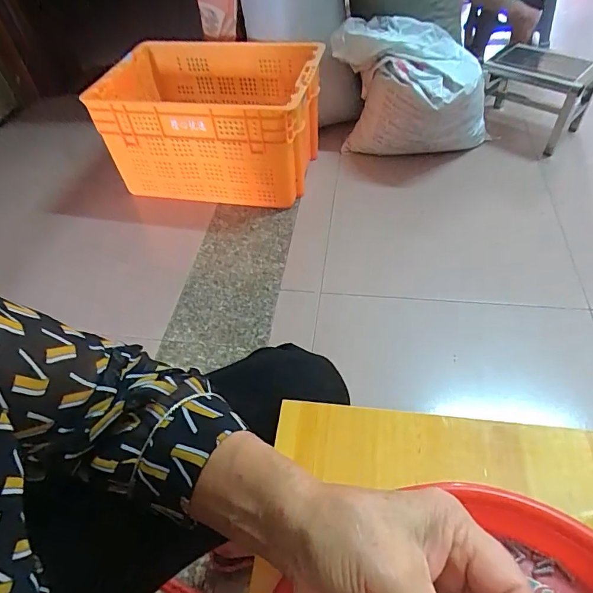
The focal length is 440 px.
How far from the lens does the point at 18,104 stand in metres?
1.697

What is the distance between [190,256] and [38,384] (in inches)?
46.40

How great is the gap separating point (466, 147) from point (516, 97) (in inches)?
11.06

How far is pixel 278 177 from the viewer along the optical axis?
3.959 ft

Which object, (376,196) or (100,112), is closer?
(100,112)

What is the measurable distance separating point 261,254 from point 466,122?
750 millimetres

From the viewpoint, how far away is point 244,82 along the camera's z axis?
135.8 cm

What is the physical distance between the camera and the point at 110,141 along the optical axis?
1.229 metres

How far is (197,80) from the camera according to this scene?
4.587ft

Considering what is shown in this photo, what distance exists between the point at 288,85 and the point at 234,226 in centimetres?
48.7

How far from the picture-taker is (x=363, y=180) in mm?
1518

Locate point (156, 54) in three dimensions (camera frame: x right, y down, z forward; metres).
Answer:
(-0.433, -0.748, 1.353)

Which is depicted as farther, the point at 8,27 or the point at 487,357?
the point at 8,27

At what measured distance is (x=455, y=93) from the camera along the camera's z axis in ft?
4.010

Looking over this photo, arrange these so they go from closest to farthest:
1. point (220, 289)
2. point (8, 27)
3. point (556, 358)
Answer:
1. point (556, 358)
2. point (220, 289)
3. point (8, 27)

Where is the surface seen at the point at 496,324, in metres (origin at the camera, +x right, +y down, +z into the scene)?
(0.465, 0.065, 1.015)

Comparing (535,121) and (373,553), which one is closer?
(373,553)

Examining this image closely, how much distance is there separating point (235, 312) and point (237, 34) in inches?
38.69

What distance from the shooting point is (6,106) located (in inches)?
66.00

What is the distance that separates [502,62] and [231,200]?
101.1cm

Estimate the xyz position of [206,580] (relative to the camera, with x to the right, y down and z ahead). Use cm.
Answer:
(-14.6, 46.1, 70.9)

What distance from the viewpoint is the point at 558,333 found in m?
0.952

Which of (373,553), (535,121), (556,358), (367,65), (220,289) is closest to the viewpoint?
(373,553)
